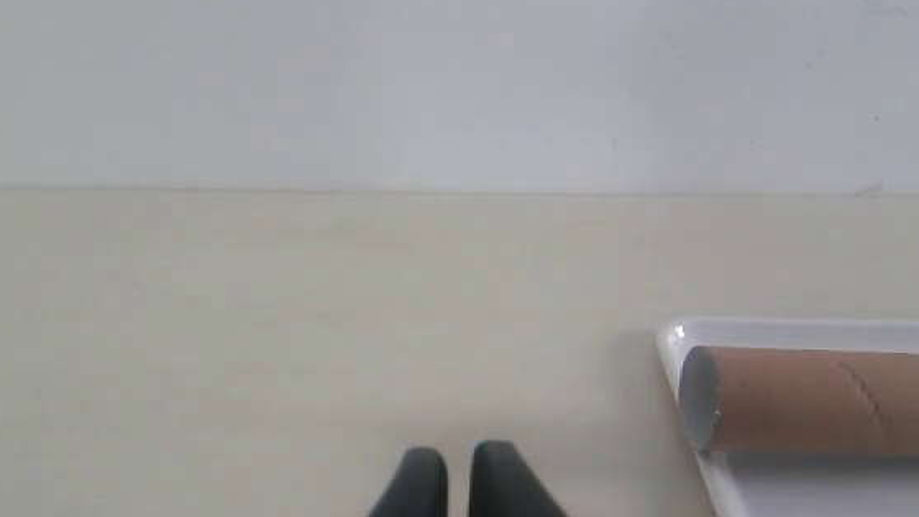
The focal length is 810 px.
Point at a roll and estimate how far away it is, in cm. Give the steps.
Pixel: (842, 402)
Edge pixels: (830, 453), (834, 351)
Size in the image = sqrt((834 - 830)**2 + (453 - 351)**2) = 102 px
Physical size ~ 4.8 cm
Depth = focal length * physical size / size in the image = 810 * 4.8 / 102 = 38.1 cm
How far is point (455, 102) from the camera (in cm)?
64.0
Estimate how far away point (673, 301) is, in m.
0.54
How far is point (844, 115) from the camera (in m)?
0.65
